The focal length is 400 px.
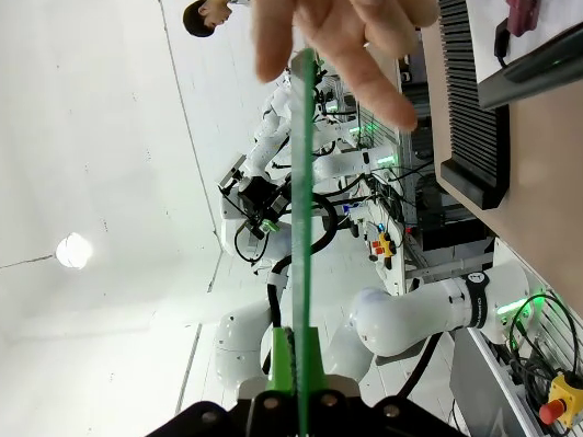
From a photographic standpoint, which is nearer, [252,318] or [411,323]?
[411,323]

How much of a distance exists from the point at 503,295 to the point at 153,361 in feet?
11.514

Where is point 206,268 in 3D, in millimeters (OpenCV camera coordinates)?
(-1119, 659, 5083)

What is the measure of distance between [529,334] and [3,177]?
18.943 feet

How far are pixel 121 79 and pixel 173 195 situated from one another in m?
1.682

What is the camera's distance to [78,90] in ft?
14.209

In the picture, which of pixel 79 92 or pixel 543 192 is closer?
pixel 543 192

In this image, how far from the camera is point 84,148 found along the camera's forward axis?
4657 mm

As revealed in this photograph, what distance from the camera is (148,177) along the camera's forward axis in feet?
16.192

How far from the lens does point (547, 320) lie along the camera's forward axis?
0.679 metres

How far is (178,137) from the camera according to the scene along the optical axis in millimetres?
4731

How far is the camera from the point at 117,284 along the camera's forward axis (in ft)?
16.004

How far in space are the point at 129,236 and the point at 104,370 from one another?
2.265m

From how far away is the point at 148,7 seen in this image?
3982 millimetres

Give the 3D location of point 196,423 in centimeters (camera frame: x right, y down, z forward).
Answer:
(-2.5, 5.3, 9.0)

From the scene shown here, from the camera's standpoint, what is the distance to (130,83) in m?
4.399

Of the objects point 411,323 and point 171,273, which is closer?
point 411,323
